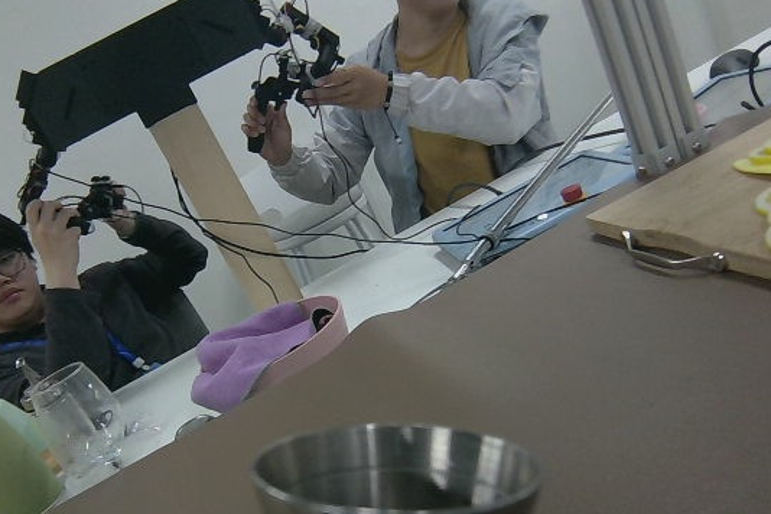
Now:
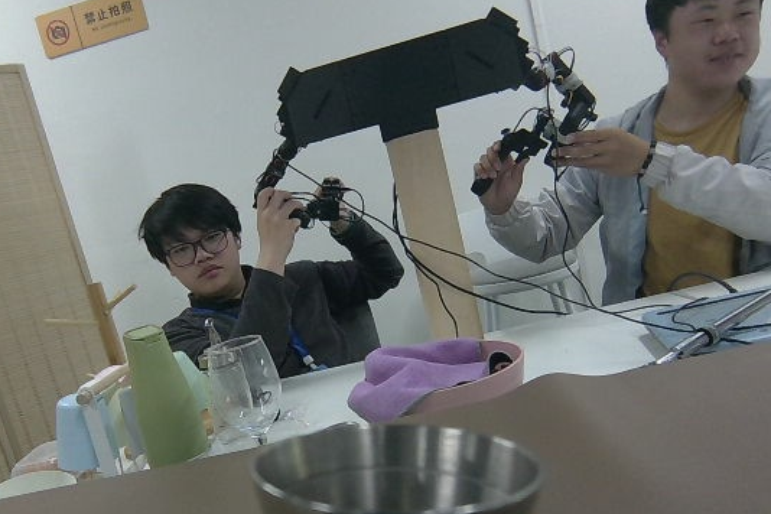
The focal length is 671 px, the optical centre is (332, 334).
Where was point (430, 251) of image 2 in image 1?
[227, 227]
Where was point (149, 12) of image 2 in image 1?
out of view
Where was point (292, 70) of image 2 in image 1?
[25, 73]
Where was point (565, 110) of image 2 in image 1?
[315, 55]
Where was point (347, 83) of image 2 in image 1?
[90, 75]
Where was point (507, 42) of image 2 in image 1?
[238, 4]
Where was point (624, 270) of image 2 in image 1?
[405, 194]
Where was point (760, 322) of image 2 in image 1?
[526, 217]
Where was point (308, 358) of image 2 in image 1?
[138, 361]
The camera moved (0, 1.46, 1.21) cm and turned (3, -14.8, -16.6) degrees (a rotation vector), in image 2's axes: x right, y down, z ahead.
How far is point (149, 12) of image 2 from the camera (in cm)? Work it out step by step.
Match in image 1: out of view, so can't triangulate
Depth ≈ 236.1 cm
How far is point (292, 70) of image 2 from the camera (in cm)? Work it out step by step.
Match in image 1: (25, 73)
Lens distortion: small
With the camera's turn undone = (25, 73) rotated by (-3, 14.8, 16.6) degrees = (291, 81)
Parallax in y = 81 − 70 = 11 px
Pixels from centre = 81 − 334 = -253 px
Depth = (focal length × move down − pixels from centre × move ahead) ÷ parallax = (671 × 1.46 − (-253) × 1.21) ÷ 11 = (979.66 − (-306.13)) ÷ 11 = 1285.79 ÷ 11 = 116.9 cm
